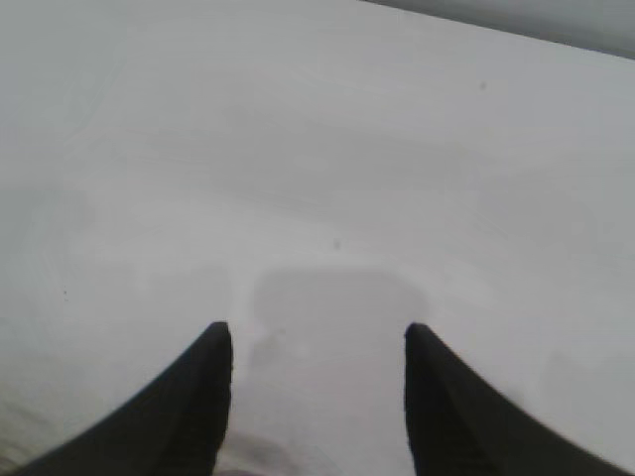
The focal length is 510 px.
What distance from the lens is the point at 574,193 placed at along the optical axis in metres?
0.272

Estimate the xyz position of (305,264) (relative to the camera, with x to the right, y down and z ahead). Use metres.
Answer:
(-0.008, 0.019, 0.259)

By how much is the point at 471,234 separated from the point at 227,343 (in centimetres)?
18.2

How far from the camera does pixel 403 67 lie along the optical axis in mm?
311

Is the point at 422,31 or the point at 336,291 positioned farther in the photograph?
the point at 422,31

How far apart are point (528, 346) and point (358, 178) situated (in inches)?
4.67

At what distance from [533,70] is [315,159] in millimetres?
148

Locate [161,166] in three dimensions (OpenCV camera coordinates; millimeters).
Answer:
(-88, -34, 283)

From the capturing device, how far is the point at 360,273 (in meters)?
0.257

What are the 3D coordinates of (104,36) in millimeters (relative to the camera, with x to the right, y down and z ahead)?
(-137, -121, 325)

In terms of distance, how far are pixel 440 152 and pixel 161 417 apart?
232mm

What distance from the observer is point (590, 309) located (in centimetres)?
24.7

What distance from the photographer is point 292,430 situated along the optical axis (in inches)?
9.23

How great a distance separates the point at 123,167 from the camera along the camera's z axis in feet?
0.929

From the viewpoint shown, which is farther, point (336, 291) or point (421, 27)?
point (421, 27)

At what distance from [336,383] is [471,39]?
229 millimetres

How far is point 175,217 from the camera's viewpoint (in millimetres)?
273

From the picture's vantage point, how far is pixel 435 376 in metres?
0.096

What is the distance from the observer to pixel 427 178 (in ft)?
0.901

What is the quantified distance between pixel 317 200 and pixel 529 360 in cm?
13.0
